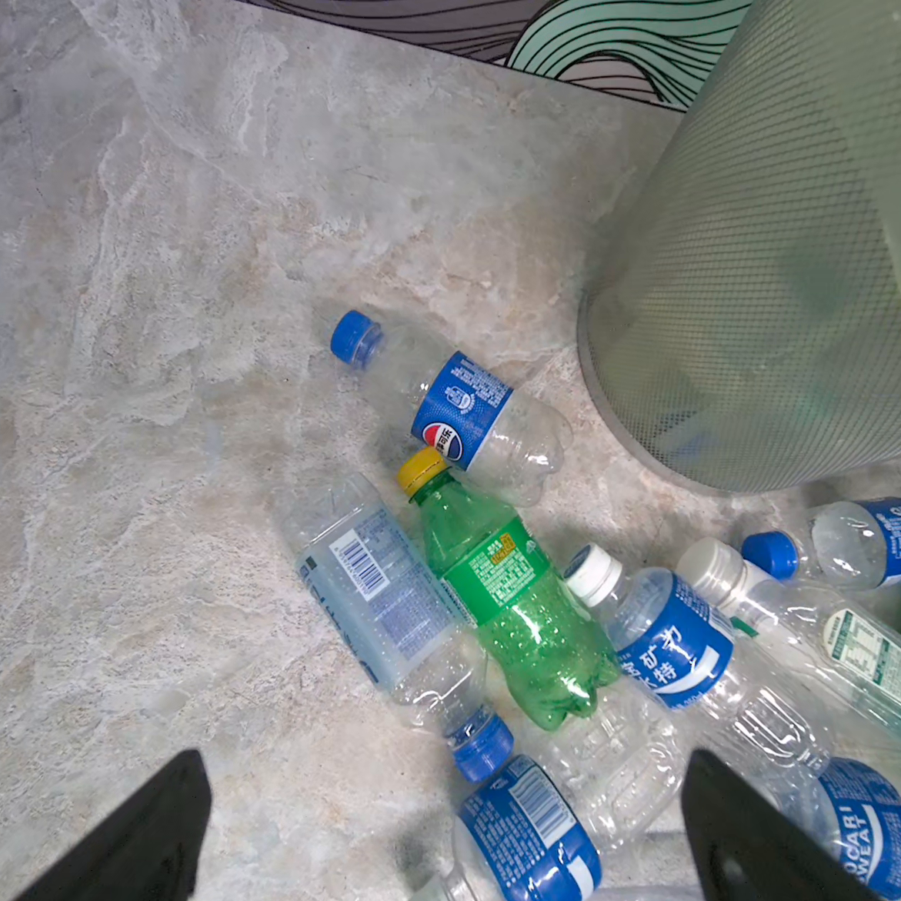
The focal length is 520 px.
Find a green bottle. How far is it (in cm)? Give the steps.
Pixel: (541, 636)
Endpoints: (466, 607), (546, 556)
Apparent size = sqrt((546 - 466)^2 + (607 - 556)^2) = 95 px
True size: about 5.0 cm
Depth = focal length * true size / apparent size = 520 * 5.0 / 95 = 27.4 cm
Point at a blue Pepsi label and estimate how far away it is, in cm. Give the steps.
Pixel: (468, 395)
Endpoints: (437, 448), (484, 368)
Apparent size = sqrt((484 - 437)^2 + (448 - 368)^2) = 93 px
True size: about 5.2 cm
Depth = focal length * true size / apparent size = 520 * 5.2 / 93 = 29.1 cm
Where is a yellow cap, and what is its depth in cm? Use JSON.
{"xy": [428, 463], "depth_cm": 29.8}
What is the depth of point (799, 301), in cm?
23.0
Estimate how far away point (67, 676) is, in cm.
27.4
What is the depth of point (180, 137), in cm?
37.4
